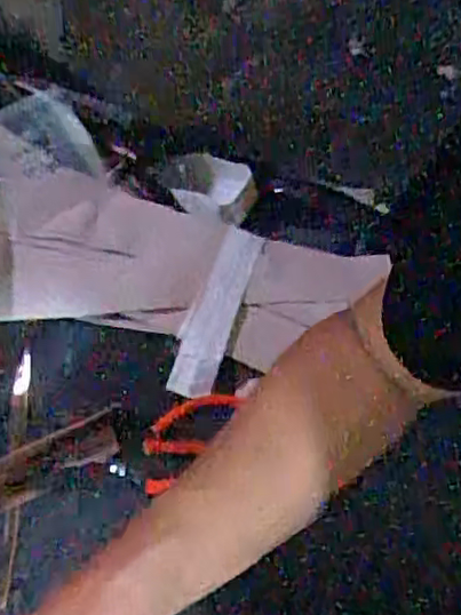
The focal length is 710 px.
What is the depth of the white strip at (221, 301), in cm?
64.6
